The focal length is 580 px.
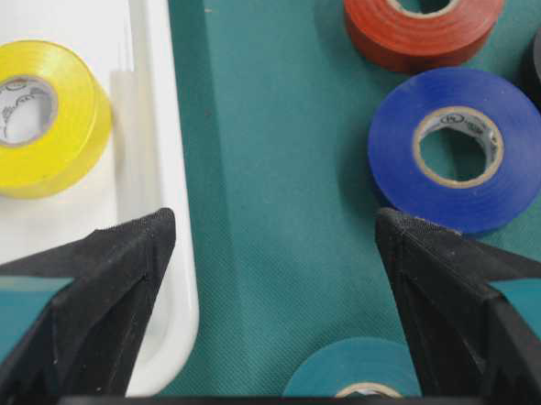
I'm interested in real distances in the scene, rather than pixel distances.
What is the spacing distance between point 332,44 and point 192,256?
0.133 meters

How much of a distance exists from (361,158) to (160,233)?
13.9cm

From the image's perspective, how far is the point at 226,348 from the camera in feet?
0.825

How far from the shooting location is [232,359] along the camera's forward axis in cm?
25.0

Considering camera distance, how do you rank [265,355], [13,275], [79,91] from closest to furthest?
[13,275], [265,355], [79,91]

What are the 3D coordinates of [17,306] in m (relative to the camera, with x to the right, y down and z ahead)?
(-0.040, 0.016, 0.090)

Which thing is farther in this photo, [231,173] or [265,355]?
[231,173]

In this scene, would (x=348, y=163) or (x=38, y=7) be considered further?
(x=38, y=7)

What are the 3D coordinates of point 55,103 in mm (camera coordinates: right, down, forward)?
(-101, -46, 270)

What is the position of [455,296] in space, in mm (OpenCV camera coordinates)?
(33, 17, 105)

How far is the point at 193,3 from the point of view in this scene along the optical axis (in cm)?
30.3

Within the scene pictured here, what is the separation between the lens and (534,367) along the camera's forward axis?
0.078 metres

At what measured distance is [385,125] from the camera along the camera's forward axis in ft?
0.843

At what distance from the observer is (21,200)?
0.280m

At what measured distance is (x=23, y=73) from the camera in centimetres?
27.5

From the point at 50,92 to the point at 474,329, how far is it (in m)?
0.235

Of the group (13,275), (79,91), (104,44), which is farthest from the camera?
(104,44)

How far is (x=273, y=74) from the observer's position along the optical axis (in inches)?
11.34

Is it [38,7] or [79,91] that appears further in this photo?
[38,7]

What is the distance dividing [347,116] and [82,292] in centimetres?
19.8

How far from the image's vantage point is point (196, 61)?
293 mm

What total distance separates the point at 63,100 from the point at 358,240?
15.1 centimetres

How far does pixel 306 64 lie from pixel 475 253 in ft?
0.623
